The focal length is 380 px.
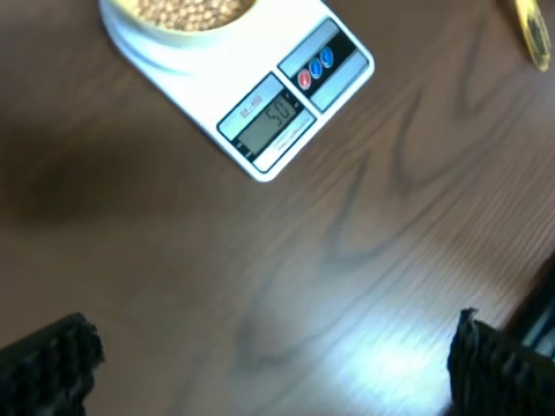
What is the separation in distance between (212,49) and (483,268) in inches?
11.96

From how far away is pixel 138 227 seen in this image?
304 mm

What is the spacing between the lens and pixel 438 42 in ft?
1.185

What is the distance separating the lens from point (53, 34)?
310 mm

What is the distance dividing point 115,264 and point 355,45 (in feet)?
0.898

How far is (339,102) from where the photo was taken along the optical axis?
12.78 inches

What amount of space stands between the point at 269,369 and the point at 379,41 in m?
0.310

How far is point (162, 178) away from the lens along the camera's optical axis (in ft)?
1.018

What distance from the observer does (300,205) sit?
32.5cm

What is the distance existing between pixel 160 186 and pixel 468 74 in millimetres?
309

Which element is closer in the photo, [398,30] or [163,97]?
[163,97]

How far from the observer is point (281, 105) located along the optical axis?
0.312 m

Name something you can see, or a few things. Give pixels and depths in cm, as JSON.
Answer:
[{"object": "scale", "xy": [286, 98], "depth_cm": 31.3}, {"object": "bowl", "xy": [152, 29], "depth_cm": 24.6}]

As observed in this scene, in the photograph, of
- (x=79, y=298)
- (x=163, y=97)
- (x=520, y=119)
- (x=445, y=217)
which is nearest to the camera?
(x=79, y=298)

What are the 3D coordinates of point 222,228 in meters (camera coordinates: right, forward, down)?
(-0.046, 0.313, 0.017)

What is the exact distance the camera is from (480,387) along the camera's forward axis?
0.086 m

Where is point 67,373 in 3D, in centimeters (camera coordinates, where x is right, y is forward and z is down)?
(-4.8, 8.6, 3.8)

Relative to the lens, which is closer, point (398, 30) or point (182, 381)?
point (182, 381)
